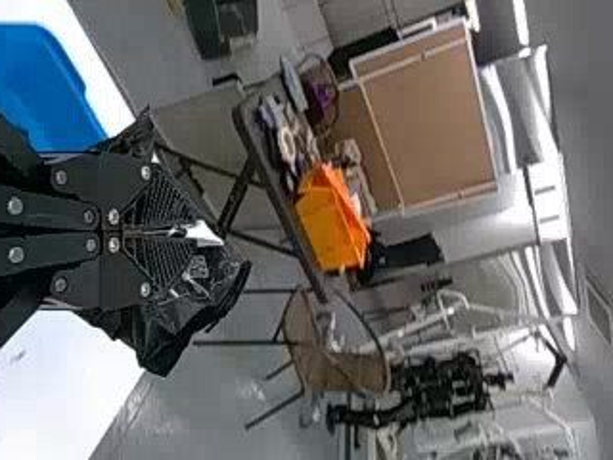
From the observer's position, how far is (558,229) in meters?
4.479

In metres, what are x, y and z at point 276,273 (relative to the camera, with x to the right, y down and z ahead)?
(-0.211, 0.311, 3.025)

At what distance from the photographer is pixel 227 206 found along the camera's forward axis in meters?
1.710

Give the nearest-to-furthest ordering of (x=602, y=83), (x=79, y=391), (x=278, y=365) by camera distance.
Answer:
(x=79, y=391), (x=278, y=365), (x=602, y=83)

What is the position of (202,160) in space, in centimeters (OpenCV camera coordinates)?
(-53.3, -35.9, 215.6)

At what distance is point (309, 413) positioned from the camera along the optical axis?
2752mm

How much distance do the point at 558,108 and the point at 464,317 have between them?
2496 mm

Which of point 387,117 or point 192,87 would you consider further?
point 387,117

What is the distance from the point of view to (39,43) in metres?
0.476

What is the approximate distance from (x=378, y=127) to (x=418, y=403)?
222.5 centimetres

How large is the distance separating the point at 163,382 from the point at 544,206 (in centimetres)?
426.8

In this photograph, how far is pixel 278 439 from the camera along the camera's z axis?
2.426m

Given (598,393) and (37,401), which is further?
(598,393)

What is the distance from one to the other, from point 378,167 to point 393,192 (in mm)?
275

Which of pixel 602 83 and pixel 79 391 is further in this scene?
pixel 602 83

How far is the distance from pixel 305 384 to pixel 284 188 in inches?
39.86

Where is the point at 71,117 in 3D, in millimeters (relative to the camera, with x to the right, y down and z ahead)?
(-282, -135, 510)

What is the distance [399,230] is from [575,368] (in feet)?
10.314

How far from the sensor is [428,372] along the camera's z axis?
9.332 ft

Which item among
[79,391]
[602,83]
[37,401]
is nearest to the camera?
[37,401]

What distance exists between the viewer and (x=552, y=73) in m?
3.961

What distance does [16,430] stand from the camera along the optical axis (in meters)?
0.409

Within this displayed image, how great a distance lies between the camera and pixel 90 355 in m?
0.509
